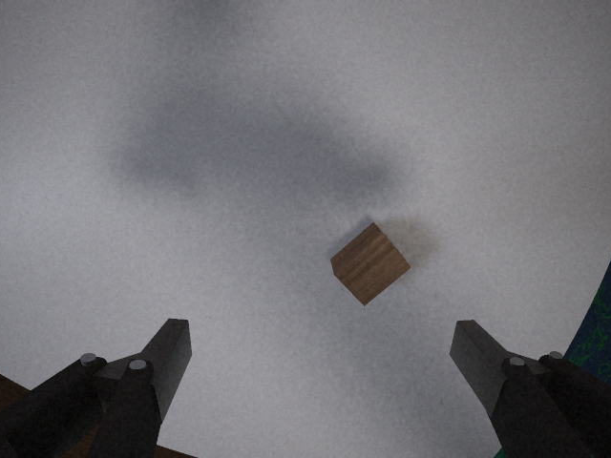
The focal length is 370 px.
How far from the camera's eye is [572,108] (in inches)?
8.95

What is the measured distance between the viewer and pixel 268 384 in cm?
28.2

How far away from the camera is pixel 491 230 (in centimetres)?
25.2

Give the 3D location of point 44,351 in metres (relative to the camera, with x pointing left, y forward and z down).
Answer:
(0.243, 0.276, 0.116)

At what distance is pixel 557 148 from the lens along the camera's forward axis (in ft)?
0.773

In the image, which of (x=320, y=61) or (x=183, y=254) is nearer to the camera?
(x=320, y=61)

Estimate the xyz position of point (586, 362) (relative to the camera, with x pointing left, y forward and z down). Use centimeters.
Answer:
(-115.3, 115.4, 53.9)

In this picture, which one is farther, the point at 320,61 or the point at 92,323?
the point at 92,323

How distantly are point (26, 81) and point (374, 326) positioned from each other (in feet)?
1.082

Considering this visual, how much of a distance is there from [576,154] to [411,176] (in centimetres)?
14.5

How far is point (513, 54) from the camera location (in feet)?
0.715

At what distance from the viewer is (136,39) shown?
21.2 cm

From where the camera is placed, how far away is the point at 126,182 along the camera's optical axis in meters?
0.238

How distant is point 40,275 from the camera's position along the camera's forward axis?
0.256 meters

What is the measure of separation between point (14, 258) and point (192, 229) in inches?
6.83

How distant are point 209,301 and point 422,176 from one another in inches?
6.86
